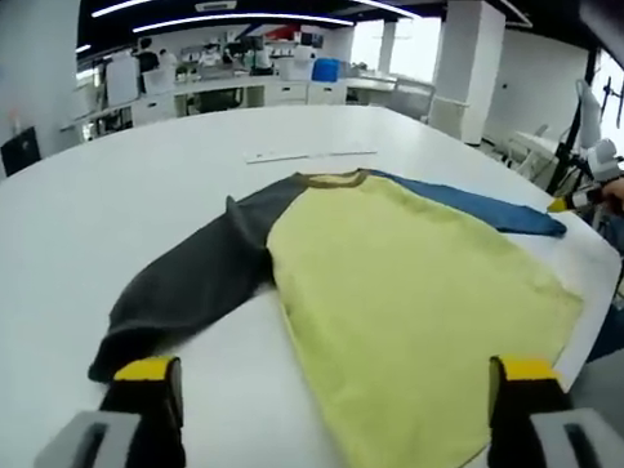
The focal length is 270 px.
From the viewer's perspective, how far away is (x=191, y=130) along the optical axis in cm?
73.1

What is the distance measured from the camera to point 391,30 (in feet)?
17.064

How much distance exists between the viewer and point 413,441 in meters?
0.137

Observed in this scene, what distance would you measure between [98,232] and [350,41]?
7976 millimetres

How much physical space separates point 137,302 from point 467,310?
1.079 feet

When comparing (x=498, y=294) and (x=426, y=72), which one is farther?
(x=426, y=72)

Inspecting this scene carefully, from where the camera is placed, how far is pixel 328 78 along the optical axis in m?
2.412

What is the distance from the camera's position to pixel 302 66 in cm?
221.7

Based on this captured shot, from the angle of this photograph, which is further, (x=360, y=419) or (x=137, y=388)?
(x=360, y=419)

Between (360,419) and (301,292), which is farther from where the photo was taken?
(301,292)

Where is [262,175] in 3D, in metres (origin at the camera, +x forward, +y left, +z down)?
(0.465, 0.087, -0.102)

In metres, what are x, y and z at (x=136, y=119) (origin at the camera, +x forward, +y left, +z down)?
(1.770, 1.475, -0.962)

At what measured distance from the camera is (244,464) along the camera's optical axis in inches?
4.99

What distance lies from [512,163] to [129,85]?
3859 mm

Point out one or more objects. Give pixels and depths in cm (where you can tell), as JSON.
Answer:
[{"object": "thin pale strip", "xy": [310, 156], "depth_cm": 55.2}, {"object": "white worktop", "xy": [62, 227]}]

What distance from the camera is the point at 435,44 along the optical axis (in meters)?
4.275

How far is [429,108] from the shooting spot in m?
2.369

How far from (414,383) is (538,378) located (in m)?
0.131
